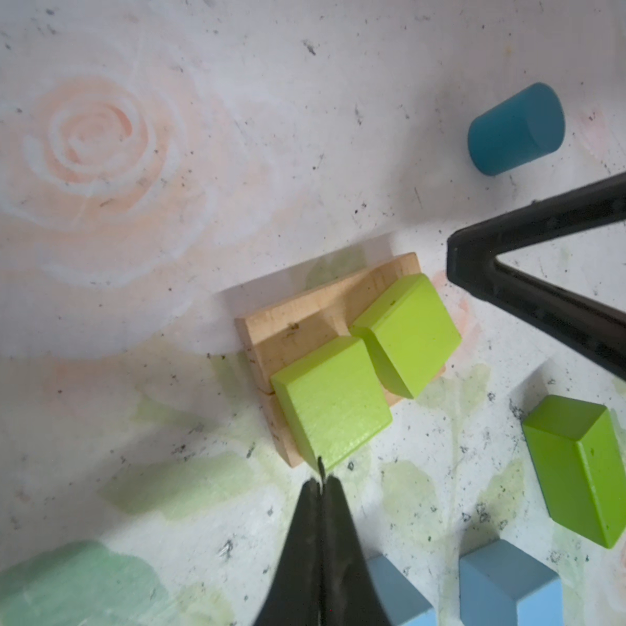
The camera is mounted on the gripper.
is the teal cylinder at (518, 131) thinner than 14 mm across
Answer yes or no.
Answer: No.
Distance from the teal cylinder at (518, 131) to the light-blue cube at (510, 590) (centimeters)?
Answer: Roughly 18.5 cm.
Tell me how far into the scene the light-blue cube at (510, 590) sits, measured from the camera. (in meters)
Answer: Roughly 0.148 m.
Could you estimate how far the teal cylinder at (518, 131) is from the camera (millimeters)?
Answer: Roughly 157 mm.
